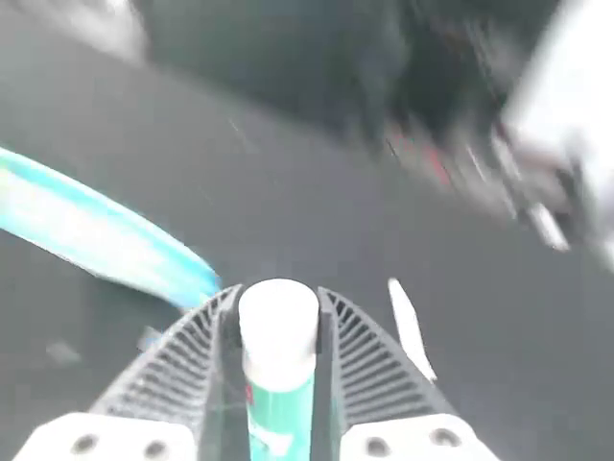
- The surface at column 289, row 220 is how far from the camera? Roughly is fine. Say it as you would aloud.
- forty-five centimetres
- closer one? the surface at column 280, row 242 / the surface at column 580, row 443
- the surface at column 580, row 443
- Can you tell how far the surface at column 592, row 293 is from the camera? Roughly is fine. Say it as you would aloud.
- forty-two centimetres
- From this vantage point, how far off is the surface at column 106, row 378? Roughly is fine. Say it as you would aloud.
- thirty-four centimetres
- I'm wondering how far the surface at column 106, row 378 is from the surface at column 580, row 443. Roughly is fine. Say it as you would aloud.
- thirty-seven centimetres
